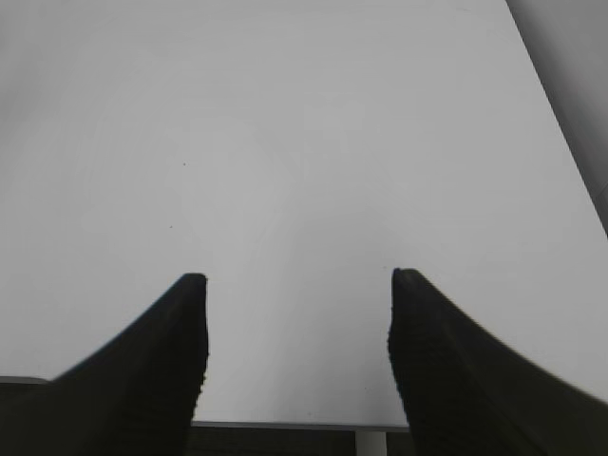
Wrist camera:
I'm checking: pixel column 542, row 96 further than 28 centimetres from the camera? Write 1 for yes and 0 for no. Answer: 1
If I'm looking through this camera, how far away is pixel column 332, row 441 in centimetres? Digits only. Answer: 33.0
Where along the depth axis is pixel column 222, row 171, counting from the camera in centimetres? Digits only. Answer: 43.1
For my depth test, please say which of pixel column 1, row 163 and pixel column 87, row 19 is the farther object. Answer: pixel column 87, row 19
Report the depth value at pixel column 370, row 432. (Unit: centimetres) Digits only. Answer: 32.3
